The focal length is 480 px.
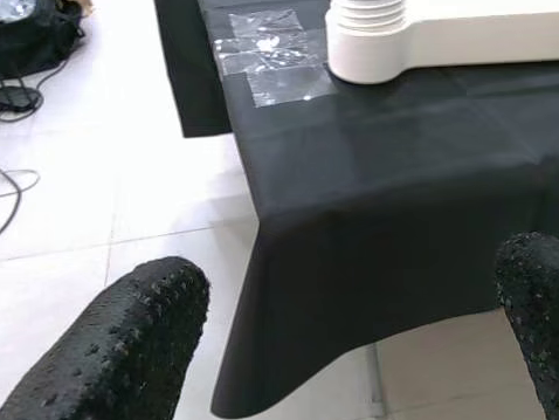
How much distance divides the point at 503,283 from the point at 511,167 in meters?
0.173

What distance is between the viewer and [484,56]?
30.8 cm

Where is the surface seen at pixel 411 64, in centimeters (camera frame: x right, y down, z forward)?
(8.7, -9.6, 31.2)

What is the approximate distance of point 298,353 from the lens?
282 mm

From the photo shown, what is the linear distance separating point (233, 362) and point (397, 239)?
122 mm

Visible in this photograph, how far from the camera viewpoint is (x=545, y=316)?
0.079m

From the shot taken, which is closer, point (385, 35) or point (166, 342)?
point (166, 342)

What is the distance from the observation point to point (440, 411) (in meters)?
0.836

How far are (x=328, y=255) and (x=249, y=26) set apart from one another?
0.780 ft

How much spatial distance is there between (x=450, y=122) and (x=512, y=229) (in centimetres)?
7.3

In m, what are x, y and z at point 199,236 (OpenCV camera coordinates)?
(-0.196, 0.068, 1.196)

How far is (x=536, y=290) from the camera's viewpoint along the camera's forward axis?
0.082 metres

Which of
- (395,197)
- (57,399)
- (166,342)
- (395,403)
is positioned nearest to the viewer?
(57,399)

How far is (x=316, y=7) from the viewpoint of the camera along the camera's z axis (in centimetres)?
41.8

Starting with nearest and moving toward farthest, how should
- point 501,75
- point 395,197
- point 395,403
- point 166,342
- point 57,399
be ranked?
point 57,399 → point 166,342 → point 395,197 → point 501,75 → point 395,403

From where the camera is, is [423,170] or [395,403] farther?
[395,403]

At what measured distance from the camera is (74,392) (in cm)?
6.1

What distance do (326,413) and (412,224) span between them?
711mm

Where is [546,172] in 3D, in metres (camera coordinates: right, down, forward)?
(0.141, -0.020, 0.240)

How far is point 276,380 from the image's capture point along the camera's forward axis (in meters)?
0.285

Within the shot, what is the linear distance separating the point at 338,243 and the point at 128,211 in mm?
1120

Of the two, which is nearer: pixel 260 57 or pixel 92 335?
pixel 92 335

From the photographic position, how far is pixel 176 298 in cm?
8.7
